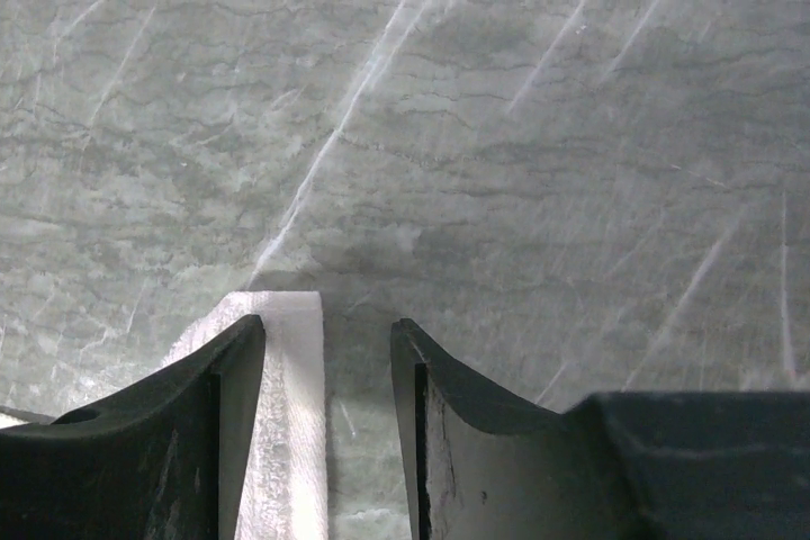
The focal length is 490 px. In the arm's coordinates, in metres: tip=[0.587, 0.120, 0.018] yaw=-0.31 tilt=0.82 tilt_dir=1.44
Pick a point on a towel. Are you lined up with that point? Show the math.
Towel: at (285, 480)
Going straight down, the gripper lands at: (332, 324)
Offset right in the image ≈ -0.017 m
Offset up in the image ≈ -0.055 m
Image right, in the arm's axes = (cos(yaw), sin(yaw)) = (cos(-0.31), sin(-0.31)) = (0.952, -0.305)
Image up, in the arm's axes = (-sin(yaw), cos(yaw)) = (0.305, 0.952)
Move = offset right × image right + offset up × image up = -0.017 × (0.952, -0.305) + (-0.055) × (0.305, 0.952) = (-0.033, -0.047) m
New position = tip + move = (0.587, 0.120) + (-0.033, -0.047) = (0.554, 0.073) m
Distance to move = √((-0.033)² + (-0.047)²) = 0.057 m
Lined up (within 0.02 m)? 0.057 ≥ 0.02, so no
